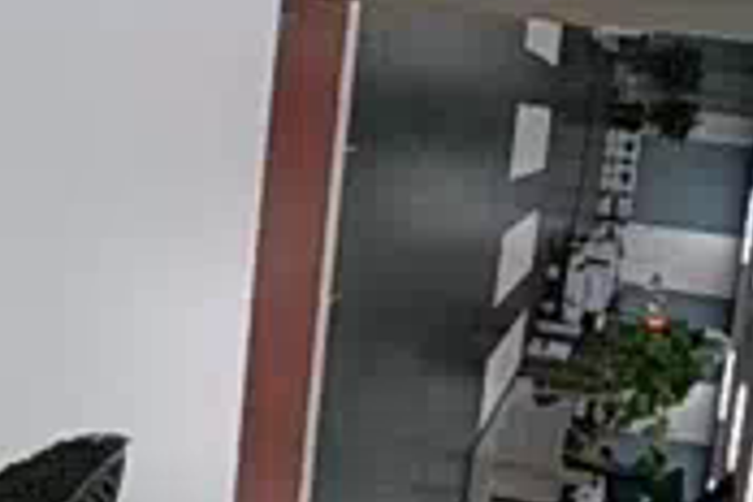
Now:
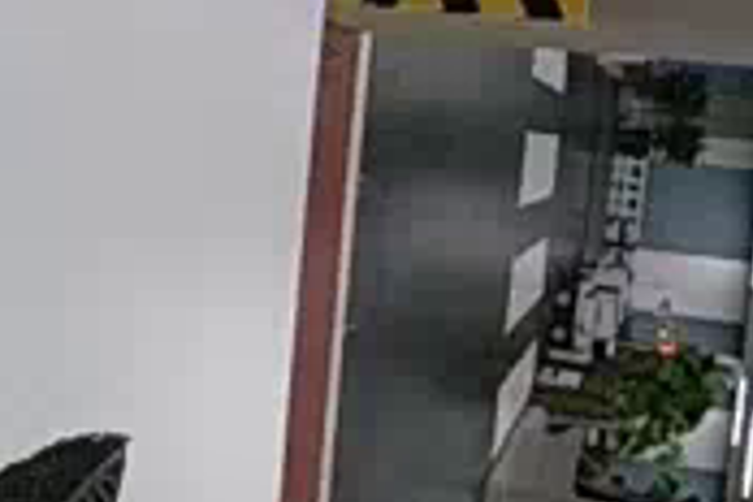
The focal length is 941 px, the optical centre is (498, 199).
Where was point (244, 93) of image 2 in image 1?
[190, 45]
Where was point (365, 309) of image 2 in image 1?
[352, 278]
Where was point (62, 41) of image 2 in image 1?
out of view
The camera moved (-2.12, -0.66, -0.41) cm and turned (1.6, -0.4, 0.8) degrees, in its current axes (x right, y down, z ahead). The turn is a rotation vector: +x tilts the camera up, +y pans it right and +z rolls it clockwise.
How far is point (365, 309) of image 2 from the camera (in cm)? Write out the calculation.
Match in image 1: (352, 278)
Lens distortion: small
Corrected for the turn = (352, 278) rotated by (-1.6, 0.4, -0.8) degrees = (360, 306)
Disparity in x = 360 − 365 = -5 px, too small to triangulate
Estimated depth ≈ 359.4 cm
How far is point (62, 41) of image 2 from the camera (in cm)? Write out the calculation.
Match in image 1: out of view, so can't triangulate
Estimated depth ≈ 31.1 cm
